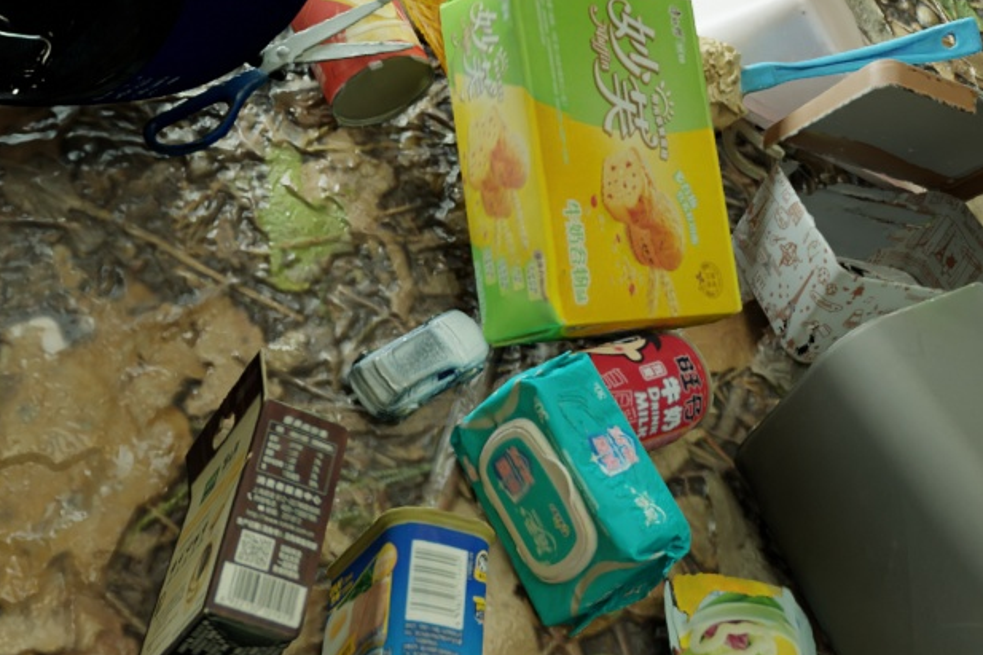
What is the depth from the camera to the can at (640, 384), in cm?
84.4
